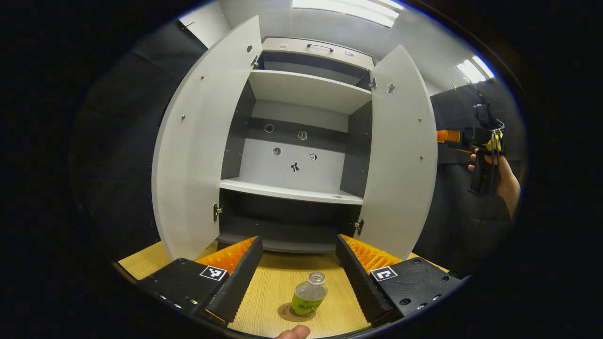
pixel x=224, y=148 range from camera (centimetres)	38.0
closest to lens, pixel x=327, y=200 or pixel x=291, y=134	pixel x=327, y=200
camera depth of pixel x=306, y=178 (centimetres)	69.0
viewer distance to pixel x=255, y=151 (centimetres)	64.6
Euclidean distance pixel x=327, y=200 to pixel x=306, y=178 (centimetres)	28.5
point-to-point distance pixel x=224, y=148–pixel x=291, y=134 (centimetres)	35.0
